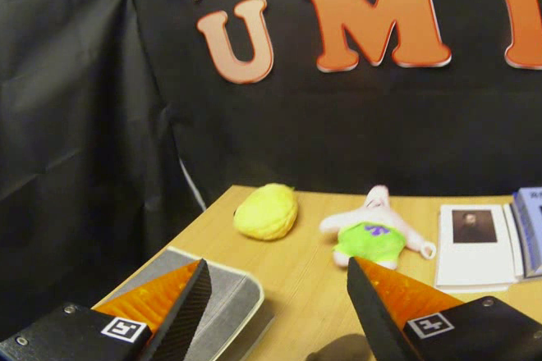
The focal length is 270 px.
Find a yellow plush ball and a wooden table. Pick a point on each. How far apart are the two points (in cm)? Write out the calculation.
Yellow plush ball: pixel (266, 212), depth ≈ 65.2 cm
Wooden table: pixel (313, 305), depth ≈ 44.5 cm
Gap in the image plane ≈ 20.1 cm
Depth gap = 65.2 - 44.5 = 20.7 cm
Straight-line distance = sqrt(gap in the image plane^2 + depth gap^2) = sqrt(20.1^2 + 20.7^2) = 28.9 cm
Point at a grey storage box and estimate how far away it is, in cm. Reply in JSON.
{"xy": [231, 322], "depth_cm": 30.0}
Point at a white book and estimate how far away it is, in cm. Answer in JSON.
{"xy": [475, 246], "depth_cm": 42.2}
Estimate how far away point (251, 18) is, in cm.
76.3
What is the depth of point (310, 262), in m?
0.567
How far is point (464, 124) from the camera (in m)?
0.631
